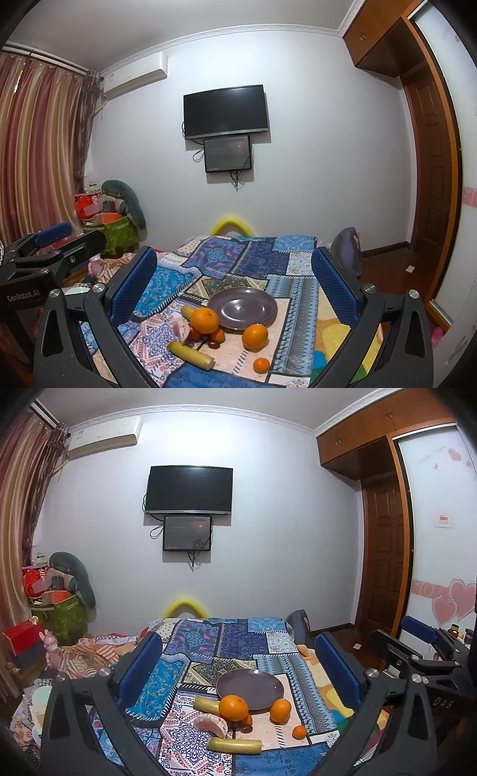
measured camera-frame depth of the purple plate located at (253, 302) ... 0.48 m
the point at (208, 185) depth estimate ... 1.63 m
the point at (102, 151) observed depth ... 1.74 m
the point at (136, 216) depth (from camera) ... 1.65 m
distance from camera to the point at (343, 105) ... 1.35 m
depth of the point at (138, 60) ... 1.40 m
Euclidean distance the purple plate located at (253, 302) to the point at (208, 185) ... 1.25 m
